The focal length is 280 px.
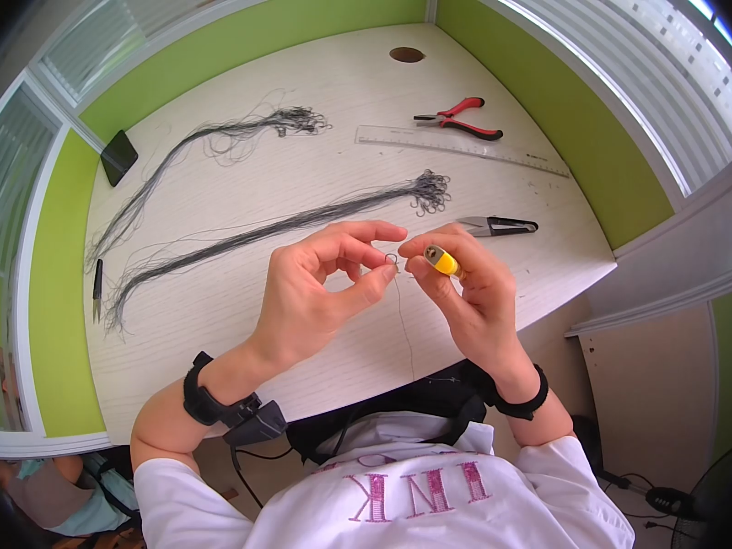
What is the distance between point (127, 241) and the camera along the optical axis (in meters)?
0.310

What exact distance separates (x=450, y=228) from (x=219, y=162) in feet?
1.054

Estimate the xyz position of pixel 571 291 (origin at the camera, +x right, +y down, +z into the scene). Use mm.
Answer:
(246, 21, 271)

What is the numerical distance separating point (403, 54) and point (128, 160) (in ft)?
1.753

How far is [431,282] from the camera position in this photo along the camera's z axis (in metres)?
0.182

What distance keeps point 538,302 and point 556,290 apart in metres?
0.031

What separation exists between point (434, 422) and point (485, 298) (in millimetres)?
294

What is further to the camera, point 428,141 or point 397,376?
point 428,141

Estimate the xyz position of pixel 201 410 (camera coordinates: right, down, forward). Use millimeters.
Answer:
(-135, 113, 183)

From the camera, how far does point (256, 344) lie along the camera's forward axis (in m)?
0.180

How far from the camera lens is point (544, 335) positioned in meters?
0.978

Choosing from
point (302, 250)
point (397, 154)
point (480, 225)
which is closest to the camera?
point (302, 250)

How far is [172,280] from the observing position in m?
0.291

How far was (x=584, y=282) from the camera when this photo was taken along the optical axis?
0.894 feet

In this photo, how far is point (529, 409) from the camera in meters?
0.222

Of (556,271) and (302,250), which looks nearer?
(302,250)

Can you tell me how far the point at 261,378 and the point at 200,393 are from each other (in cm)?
6.3

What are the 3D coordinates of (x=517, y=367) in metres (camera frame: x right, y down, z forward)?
(0.122, 0.076, 0.195)

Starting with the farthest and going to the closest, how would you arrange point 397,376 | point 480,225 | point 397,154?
point 397,154, point 480,225, point 397,376

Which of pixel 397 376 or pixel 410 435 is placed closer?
pixel 397 376

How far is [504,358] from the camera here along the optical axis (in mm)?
190

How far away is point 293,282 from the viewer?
0.573 feet

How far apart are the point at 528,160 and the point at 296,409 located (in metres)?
0.416
